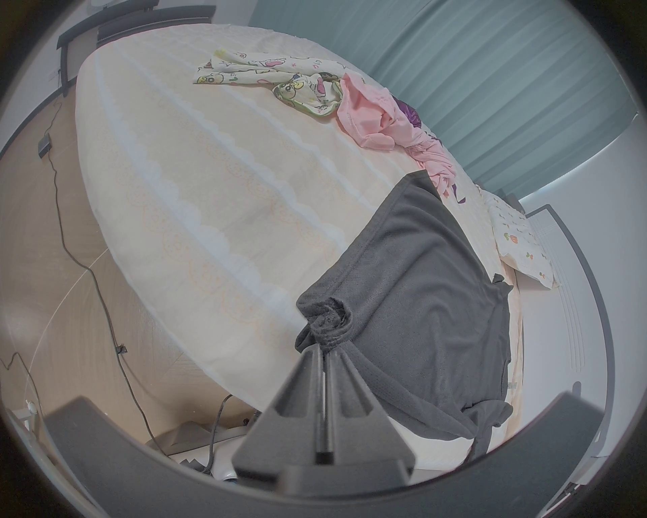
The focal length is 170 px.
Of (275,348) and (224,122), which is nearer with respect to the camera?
(275,348)

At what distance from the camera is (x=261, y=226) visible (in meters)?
0.127

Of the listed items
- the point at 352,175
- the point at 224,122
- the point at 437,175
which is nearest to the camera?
the point at 224,122

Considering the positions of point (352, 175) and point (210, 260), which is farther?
point (352, 175)

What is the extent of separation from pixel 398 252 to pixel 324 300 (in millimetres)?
108

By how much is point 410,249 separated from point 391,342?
108mm

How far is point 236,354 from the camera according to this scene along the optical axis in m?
0.095

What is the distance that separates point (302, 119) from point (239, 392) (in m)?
0.308

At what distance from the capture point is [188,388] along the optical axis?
32.1cm

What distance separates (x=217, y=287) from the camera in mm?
100

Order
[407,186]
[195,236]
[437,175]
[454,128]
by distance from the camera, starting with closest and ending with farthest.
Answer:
[195,236] → [407,186] → [437,175] → [454,128]

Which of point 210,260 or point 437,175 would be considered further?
point 437,175

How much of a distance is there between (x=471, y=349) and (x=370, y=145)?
36.7cm

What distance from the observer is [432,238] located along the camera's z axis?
0.233 metres

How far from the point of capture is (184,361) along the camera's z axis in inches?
13.59

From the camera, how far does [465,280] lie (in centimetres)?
25.9

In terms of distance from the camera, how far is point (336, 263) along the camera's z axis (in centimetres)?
14.5

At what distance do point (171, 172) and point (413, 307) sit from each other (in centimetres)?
25.4

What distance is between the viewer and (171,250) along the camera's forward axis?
92mm

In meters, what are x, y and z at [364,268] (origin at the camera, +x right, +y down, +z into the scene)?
(0.037, 0.009, 0.153)

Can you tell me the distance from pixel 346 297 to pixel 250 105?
0.846 feet

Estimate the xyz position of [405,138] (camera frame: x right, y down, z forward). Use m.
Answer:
(0.164, -0.241, 0.286)

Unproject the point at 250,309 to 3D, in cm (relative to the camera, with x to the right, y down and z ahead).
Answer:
(-4.6, 3.2, 10.5)
